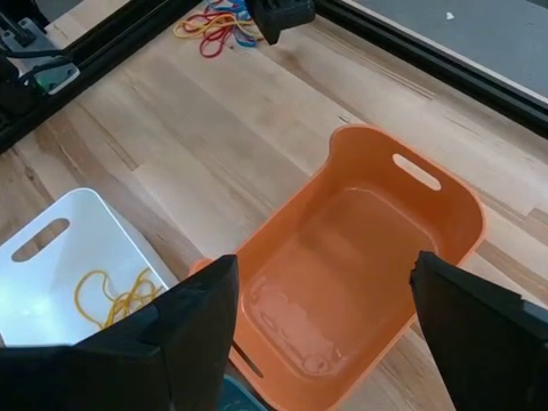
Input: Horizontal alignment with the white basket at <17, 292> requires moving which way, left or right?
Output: Easy: left.
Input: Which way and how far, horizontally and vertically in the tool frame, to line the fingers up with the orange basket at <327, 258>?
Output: Move 18 mm right and 113 mm down.
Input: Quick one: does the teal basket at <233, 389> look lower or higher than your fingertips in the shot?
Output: In the shot, the teal basket at <233, 389> appears lower than the fingertips.
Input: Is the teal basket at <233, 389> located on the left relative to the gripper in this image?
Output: Yes.
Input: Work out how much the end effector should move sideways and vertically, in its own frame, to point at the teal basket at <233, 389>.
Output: Move the gripper 56 mm left and 164 mm down.
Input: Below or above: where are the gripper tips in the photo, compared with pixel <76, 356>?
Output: In the photo, the gripper tips are above pixel <76, 356>.
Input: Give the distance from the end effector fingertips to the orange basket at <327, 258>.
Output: 243 mm away.
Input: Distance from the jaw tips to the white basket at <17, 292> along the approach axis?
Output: Approx. 200 mm.
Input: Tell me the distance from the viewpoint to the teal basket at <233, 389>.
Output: Close to 268 mm.
